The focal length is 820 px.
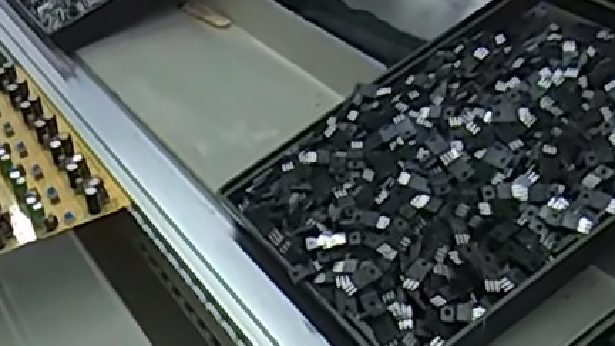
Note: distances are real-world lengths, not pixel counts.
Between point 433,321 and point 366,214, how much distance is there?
78mm

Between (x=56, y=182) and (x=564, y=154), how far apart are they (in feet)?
1.167

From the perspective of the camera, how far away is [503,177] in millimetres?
468

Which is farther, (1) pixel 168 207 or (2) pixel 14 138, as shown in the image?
(2) pixel 14 138

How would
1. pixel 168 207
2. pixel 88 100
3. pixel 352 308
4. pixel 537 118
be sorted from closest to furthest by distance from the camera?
pixel 352 308 < pixel 537 118 < pixel 168 207 < pixel 88 100

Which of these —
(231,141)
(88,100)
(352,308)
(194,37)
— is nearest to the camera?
(352,308)

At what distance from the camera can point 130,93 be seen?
0.701 metres

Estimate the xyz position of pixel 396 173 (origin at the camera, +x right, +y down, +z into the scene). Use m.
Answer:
(0.053, 0.000, 0.495)

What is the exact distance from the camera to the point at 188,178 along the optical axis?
0.597 meters

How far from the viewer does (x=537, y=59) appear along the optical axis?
54.8 cm

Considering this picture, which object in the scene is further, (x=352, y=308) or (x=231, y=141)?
(x=231, y=141)

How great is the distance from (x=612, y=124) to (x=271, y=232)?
0.681 ft

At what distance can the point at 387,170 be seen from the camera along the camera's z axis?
50.2cm

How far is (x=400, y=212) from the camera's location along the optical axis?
1.547 feet

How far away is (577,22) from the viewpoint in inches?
22.68

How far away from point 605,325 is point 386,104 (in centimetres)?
21.1

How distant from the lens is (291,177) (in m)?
0.526

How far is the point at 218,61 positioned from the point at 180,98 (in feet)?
0.236

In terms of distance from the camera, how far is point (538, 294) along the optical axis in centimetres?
43.2

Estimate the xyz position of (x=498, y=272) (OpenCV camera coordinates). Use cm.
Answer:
(9.9, 5.2, 43.3)

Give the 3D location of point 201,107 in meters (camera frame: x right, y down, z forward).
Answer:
(-0.087, -0.054, 0.668)

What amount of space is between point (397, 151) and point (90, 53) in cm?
38.4

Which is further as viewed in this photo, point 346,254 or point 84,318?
point 84,318
